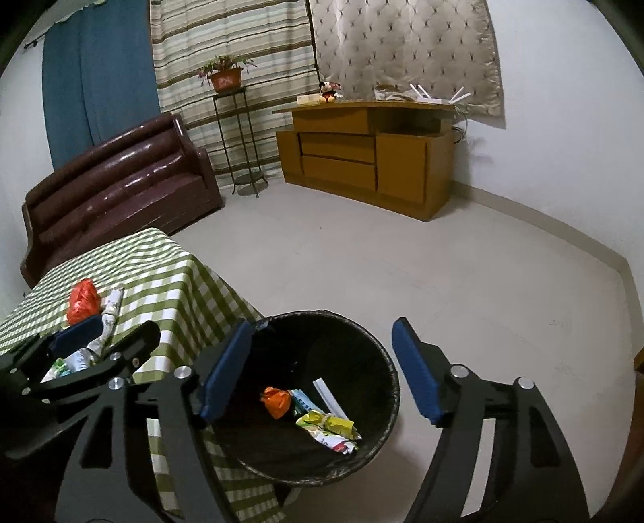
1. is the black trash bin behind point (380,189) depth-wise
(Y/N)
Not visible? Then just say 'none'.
N
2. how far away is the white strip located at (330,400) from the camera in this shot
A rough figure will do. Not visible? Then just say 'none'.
0.29 metres
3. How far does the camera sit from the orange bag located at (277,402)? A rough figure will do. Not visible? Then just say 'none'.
0.30 metres
